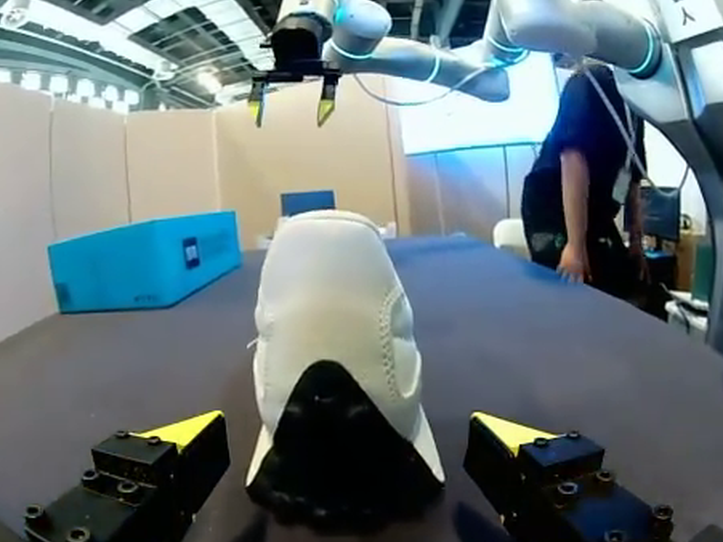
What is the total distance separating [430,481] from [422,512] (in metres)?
0.015

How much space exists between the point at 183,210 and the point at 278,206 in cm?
80.8

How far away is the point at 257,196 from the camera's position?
267.0 cm

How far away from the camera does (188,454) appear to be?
7.1 cm

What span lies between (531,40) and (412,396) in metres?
0.534

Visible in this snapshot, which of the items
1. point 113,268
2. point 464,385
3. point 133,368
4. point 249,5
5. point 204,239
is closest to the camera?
point 464,385

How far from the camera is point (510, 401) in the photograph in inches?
7.65

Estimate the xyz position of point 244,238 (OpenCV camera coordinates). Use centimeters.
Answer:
(-99.7, -28.9, 277.7)

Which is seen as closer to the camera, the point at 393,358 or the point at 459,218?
the point at 393,358

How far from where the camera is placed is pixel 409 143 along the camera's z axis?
6.868 ft

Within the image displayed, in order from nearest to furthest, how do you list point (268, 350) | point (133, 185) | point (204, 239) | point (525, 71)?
point (268, 350) → point (204, 239) → point (525, 71) → point (133, 185)

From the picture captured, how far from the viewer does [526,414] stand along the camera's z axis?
17.8 cm

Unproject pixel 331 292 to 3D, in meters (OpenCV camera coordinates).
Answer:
(-0.009, 0.007, 0.104)

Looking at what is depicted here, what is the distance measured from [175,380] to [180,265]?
1.065 feet

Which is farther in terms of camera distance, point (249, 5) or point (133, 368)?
point (249, 5)

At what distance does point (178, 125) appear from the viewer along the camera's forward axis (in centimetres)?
235.4

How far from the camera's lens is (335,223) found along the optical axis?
4.31 inches

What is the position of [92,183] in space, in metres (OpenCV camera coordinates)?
(-1.858, -0.644, 1.755)

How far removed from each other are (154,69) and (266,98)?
391.6 centimetres

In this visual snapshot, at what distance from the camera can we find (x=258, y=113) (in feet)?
1.439

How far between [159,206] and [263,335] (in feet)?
9.147

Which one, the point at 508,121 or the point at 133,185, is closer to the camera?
the point at 508,121

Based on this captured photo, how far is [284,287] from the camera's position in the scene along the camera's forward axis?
0.348ft
